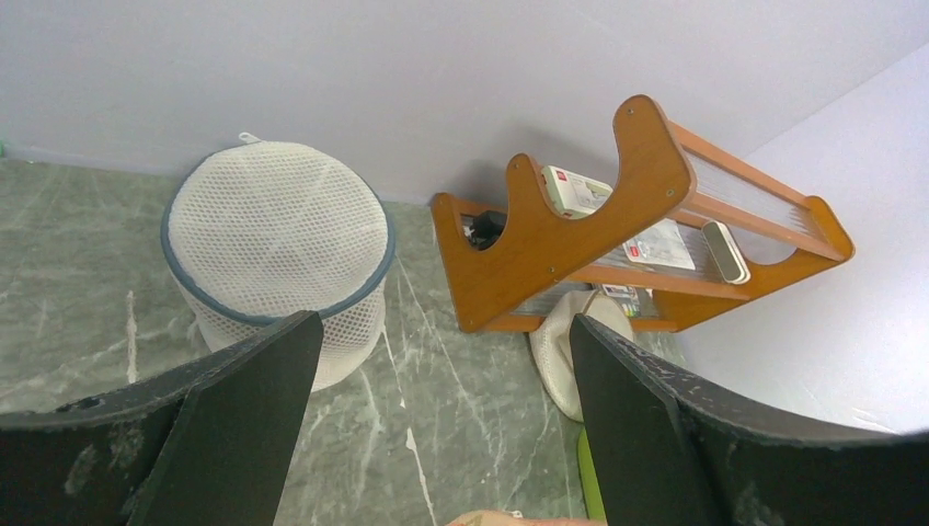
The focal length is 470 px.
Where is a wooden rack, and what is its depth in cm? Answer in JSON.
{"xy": [685, 183], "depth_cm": 36.2}
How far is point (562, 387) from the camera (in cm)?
59.7
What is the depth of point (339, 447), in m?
0.413
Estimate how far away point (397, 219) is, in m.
0.586
